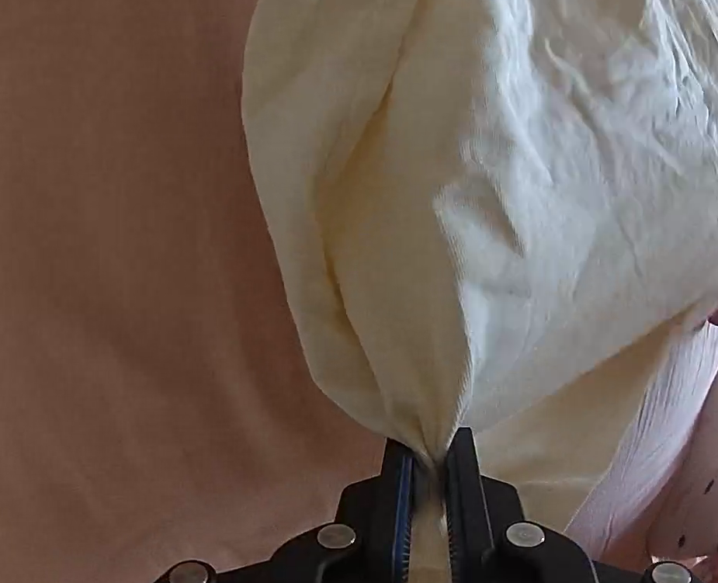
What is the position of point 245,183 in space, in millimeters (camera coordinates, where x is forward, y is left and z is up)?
(140, 35, 33)

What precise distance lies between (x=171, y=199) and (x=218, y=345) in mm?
46

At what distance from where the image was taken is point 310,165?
12.3 centimetres

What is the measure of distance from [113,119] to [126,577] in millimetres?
156

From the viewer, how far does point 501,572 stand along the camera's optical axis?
0.066 meters

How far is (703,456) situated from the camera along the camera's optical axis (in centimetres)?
29.3

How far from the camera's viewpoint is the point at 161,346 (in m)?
0.136

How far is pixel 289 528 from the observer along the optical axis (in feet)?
0.545

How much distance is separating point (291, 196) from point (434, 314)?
0.158ft

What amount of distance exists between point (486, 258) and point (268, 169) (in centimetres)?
6.4

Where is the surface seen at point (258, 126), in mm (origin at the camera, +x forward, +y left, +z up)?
(121, 28, 44)

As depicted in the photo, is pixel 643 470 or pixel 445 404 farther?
pixel 643 470

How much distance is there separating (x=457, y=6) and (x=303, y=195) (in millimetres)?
73

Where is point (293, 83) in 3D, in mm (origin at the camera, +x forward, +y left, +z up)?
(119, 19, 55)

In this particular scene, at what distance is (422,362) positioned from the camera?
0.115 metres

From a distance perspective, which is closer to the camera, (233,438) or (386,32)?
(386,32)

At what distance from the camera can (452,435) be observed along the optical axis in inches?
4.18

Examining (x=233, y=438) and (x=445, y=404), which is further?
(x=233, y=438)

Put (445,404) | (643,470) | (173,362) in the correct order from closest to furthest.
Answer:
(445,404) → (173,362) → (643,470)

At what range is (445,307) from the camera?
118 mm

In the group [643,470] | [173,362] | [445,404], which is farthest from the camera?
[643,470]

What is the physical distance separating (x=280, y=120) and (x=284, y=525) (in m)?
0.140

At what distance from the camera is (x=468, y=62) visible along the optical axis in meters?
0.125
